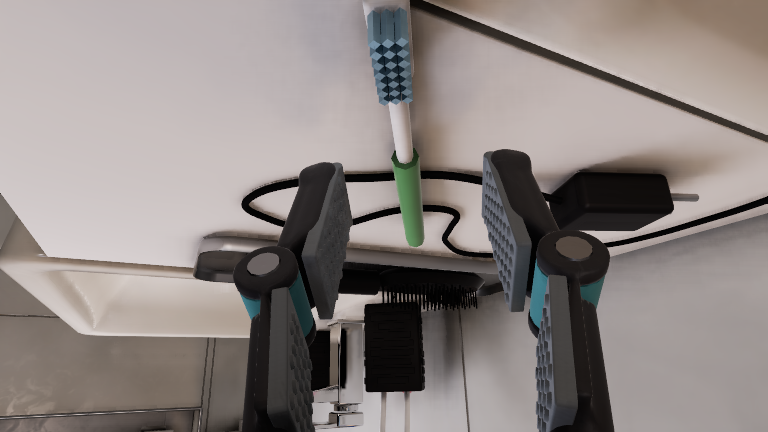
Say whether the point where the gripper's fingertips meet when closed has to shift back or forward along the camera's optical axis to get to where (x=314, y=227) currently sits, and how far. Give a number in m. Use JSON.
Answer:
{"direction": "back", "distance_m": 0.020}

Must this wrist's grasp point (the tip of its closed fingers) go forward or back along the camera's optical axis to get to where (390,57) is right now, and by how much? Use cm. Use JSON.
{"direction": "back", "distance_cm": 1.9}

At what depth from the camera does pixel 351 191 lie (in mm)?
241

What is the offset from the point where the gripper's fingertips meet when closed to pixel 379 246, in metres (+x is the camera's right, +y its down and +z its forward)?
(-0.013, 0.024, 0.206)

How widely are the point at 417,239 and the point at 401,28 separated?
168 millimetres

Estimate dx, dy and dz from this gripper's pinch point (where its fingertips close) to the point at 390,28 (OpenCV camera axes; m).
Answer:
(-0.008, -0.047, -0.022)

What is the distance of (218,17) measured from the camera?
0.124 m

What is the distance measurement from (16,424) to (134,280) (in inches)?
28.07

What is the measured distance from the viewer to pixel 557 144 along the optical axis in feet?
0.650

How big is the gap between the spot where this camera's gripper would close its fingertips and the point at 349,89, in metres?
0.053

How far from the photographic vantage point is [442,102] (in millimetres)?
166

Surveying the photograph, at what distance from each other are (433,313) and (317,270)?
1.773ft

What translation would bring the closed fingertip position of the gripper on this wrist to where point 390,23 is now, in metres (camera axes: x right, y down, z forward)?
(-0.008, -0.048, -0.022)

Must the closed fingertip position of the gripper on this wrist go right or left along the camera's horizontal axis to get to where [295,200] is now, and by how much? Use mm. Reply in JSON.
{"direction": "left", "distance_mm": 35}

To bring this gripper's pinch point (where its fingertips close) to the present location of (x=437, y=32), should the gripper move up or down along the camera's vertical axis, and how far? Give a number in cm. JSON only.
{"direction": "up", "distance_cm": 5.3}

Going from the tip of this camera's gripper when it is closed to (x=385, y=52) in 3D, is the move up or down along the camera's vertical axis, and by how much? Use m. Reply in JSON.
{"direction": "up", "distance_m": 0.042}

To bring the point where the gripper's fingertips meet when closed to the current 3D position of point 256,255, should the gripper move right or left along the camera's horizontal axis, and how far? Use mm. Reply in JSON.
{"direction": "left", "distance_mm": 40}

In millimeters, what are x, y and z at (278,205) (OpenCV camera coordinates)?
(-60, -6, 258)

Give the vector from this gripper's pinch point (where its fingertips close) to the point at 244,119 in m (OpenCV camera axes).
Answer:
(-0.063, -0.036, 0.037)

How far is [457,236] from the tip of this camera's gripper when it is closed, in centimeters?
19.3
